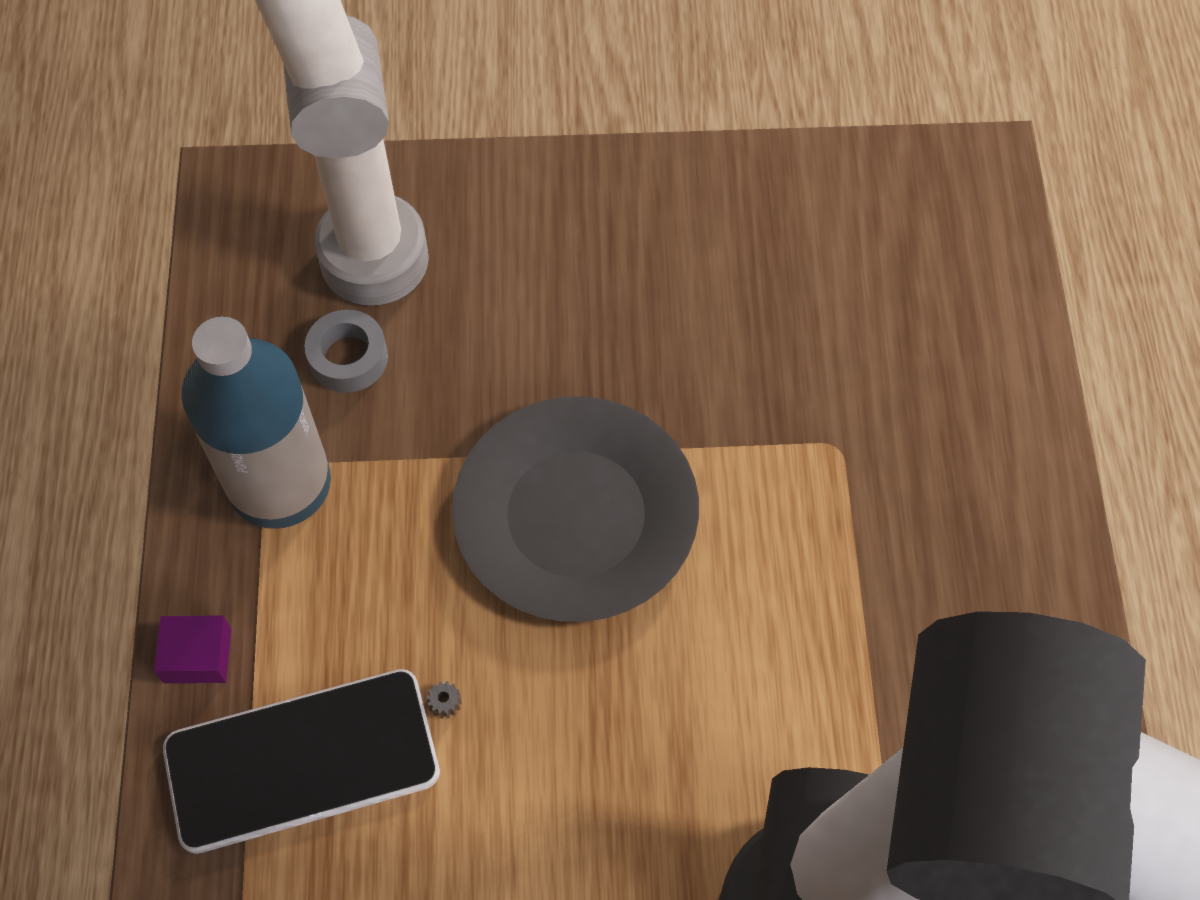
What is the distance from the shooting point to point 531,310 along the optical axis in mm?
1114

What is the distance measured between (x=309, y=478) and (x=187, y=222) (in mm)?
249

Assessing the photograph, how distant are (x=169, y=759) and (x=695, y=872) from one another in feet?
1.04

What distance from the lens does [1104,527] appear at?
1.04 meters

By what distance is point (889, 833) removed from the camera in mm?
660

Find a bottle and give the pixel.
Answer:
(255, 425)

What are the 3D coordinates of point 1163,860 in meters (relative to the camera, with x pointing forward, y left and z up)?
(0.585, -0.201, -0.147)

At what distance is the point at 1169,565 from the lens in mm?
1794

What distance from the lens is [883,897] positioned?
2.316 ft

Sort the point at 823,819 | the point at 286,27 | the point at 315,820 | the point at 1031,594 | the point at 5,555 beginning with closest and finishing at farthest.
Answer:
the point at 823,819, the point at 286,27, the point at 315,820, the point at 1031,594, the point at 5,555

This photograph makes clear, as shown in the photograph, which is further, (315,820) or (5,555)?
(5,555)

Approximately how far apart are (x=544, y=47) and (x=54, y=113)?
0.63 meters

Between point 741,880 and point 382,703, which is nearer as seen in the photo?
point 741,880

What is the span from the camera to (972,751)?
0.58 meters

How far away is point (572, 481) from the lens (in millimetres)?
1051

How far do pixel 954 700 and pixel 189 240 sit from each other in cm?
72.5

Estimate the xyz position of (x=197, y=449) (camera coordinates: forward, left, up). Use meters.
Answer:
(1.068, 0.263, 0.000)

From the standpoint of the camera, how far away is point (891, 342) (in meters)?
1.10

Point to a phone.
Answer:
[299, 761]
